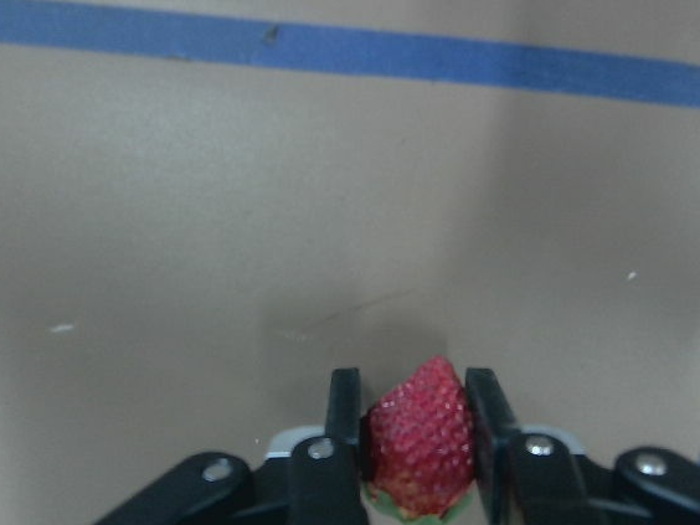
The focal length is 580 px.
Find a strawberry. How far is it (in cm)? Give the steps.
Pixel: (421, 422)
Opposite edges: (417, 371), (422, 516)
Span in pixels = √((422 − 417)² + (516 − 371)²) = 145 px
Physical span ≈ 3.3 cm
Distance = focal length × physical span ÷ span in pixels = 580 × 3.3 ÷ 145 = 13.2 cm
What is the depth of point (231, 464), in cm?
10.9
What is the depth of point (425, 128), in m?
0.139
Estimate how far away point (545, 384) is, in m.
0.164
